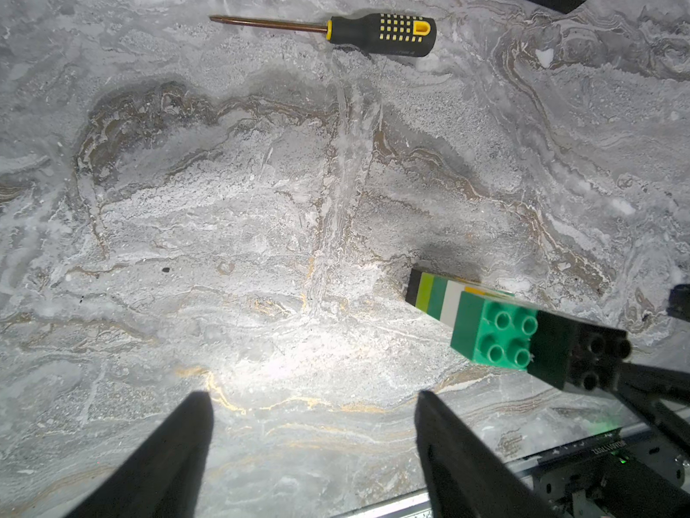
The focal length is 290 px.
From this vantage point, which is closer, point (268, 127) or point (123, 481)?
point (123, 481)

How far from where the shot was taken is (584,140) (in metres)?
0.33

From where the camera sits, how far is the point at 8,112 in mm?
189

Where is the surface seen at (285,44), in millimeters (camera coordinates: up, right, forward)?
(174, -52, 238)

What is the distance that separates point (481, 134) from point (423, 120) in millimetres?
63

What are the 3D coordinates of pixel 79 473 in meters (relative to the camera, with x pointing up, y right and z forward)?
(-0.172, -0.227, 0.231)

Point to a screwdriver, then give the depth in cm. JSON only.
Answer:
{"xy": [380, 34], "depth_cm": 23.7}

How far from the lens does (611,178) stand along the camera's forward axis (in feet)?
1.13

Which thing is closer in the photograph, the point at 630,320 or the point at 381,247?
the point at 381,247

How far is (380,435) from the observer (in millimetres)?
305

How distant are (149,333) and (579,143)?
1.502 feet

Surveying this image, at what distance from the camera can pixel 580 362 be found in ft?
0.55

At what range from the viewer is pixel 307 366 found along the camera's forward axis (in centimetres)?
27.6

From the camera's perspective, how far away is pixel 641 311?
37.6 cm

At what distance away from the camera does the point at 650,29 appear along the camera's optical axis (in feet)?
1.11

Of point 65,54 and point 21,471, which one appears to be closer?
point 65,54

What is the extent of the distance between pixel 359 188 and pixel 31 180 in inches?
10.53

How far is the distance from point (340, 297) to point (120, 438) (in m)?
0.22
